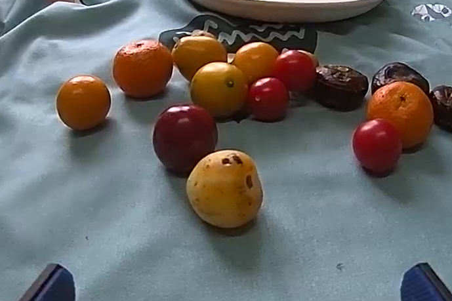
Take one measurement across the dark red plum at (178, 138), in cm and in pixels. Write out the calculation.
Actual span ≈ 3.9 cm
Edge pixels: (158, 158), (208, 112)
Span in pixels = √((208 − 158)² + (158 − 112)²) = 68 px
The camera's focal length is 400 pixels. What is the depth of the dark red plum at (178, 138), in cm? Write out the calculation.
Distance from the camera = focal length × actual span ÷ span in pixels = 400 × 3.9 ÷ 68 = 22.9 cm
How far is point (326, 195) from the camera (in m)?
0.222
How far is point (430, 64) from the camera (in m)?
0.320
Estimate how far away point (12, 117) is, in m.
0.279
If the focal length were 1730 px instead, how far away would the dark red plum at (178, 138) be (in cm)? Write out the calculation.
Distance from the camera = focal length × actual span ÷ span in pixels = 1730 × 3.9 ÷ 68 = 99.2 cm
